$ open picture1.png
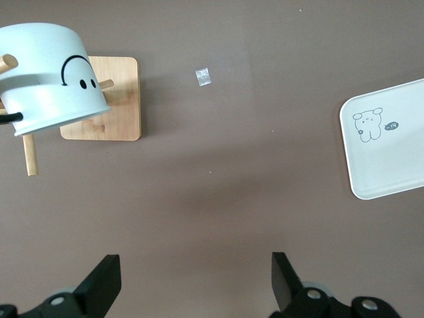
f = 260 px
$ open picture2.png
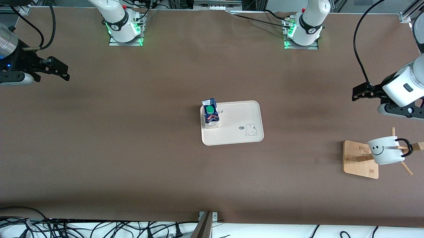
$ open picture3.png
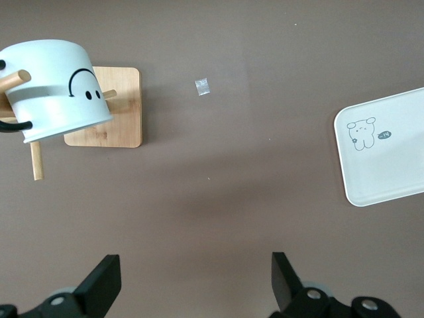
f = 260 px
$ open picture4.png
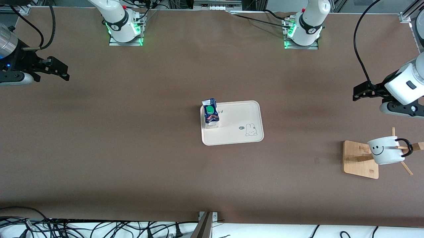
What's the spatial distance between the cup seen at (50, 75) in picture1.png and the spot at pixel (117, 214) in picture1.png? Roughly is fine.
15 in or so.
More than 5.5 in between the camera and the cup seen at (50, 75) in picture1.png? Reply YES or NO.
YES
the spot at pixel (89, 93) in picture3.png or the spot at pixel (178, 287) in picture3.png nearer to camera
The spot at pixel (89, 93) in picture3.png.
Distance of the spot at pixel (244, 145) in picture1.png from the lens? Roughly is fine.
21 in or so.
